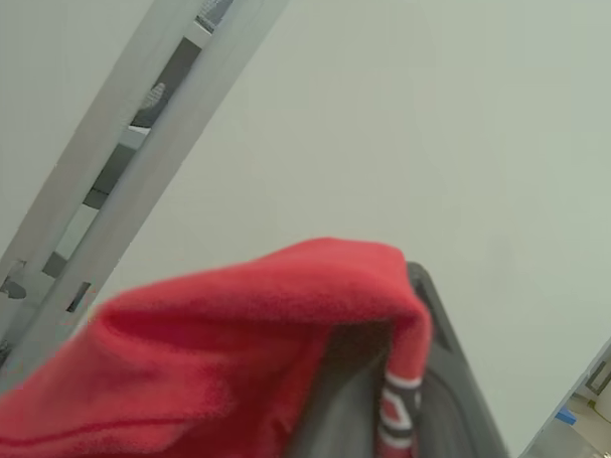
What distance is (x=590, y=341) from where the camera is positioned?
94.5 cm

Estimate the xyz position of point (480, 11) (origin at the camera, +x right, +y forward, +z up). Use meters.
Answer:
(0.191, 0.520, 0.238)

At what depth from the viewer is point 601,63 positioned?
61.8 centimetres

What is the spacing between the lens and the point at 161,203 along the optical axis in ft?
1.645

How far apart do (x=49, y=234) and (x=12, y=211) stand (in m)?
0.036

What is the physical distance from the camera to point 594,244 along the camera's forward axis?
0.794 meters

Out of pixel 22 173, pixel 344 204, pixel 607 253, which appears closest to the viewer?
pixel 22 173

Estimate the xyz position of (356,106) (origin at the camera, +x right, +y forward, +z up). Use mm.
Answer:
(55, 520, 129)

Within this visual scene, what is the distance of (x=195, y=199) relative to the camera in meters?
0.510

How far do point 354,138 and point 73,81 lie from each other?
0.867 ft

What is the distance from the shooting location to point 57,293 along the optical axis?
51.0 cm

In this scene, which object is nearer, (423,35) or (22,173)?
(22,173)

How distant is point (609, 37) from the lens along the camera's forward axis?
0.602 meters

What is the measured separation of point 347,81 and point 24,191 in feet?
1.016

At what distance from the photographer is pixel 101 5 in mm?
407

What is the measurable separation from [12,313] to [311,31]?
0.387 meters

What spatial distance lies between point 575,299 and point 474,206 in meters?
0.375

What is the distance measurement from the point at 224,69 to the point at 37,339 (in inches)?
12.73

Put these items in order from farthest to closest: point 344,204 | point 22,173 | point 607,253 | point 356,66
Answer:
point 607,253, point 344,204, point 356,66, point 22,173

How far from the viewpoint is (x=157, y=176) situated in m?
0.489

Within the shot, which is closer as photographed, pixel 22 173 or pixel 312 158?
pixel 22 173

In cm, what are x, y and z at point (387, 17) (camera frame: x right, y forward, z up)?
(8.1, 48.7, 21.1)

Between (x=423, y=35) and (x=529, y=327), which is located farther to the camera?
(x=529, y=327)
